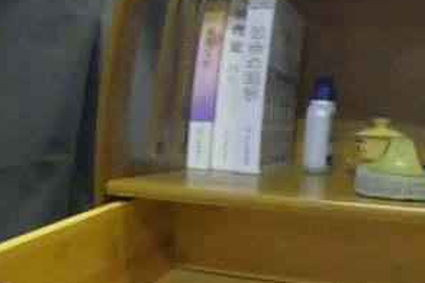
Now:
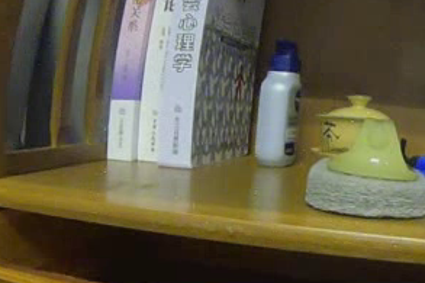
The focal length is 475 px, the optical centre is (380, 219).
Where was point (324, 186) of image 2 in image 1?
[366, 180]
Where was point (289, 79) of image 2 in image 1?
[327, 106]
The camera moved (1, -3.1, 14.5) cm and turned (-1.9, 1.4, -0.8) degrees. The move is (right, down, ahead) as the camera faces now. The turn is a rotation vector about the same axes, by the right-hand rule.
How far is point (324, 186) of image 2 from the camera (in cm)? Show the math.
In image 1: (366, 180)
Lens distortion: too large to triangulate
Estimated depth ≈ 27.1 cm
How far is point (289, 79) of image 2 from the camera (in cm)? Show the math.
In image 1: (327, 106)
Lens distortion: too large to triangulate
Estimated depth ≈ 42.6 cm
